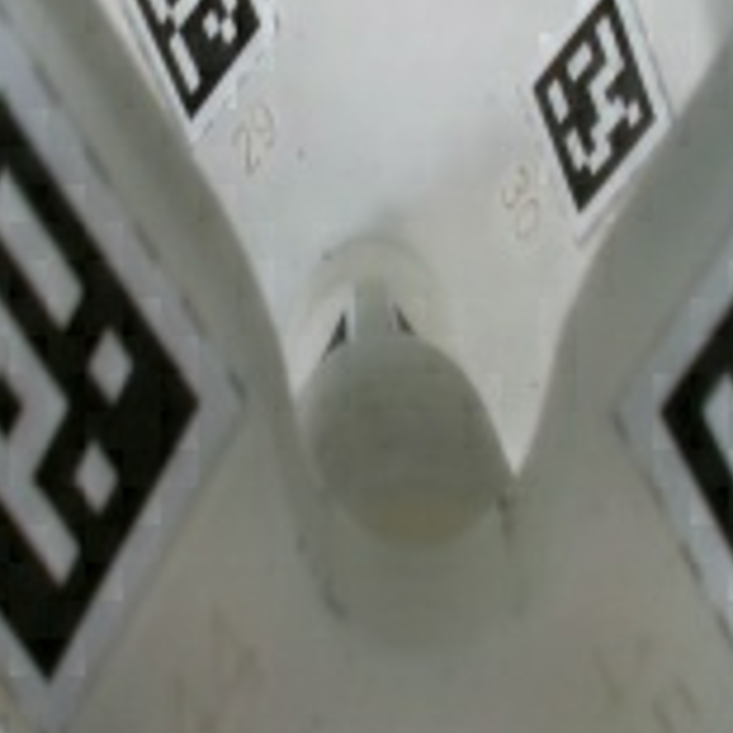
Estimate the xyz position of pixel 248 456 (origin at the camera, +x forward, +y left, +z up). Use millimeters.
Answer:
(59, 9, -4)

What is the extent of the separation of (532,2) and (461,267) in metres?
0.04

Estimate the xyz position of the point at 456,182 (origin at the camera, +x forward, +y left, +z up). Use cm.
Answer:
(17.1, -2.0, 2.4)

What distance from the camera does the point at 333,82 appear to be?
0.546ft

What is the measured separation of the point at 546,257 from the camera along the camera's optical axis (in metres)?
0.17

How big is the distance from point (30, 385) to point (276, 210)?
0.12m

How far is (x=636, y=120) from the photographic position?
0.17m

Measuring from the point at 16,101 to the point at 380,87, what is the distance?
120 mm

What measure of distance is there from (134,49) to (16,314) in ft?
0.39

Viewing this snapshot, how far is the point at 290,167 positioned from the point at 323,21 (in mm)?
19

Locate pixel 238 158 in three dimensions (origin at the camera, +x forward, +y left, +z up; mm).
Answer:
(168, 29, 26)

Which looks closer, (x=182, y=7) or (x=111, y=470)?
(x=111, y=470)

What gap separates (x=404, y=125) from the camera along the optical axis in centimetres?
16.9

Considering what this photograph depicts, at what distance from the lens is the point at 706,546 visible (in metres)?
0.06

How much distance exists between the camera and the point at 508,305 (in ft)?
0.57

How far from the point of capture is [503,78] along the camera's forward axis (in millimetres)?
168

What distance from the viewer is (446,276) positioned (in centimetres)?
17.4

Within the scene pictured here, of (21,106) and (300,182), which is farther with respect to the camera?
(300,182)

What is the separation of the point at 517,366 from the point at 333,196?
4.9cm

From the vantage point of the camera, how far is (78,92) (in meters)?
0.05
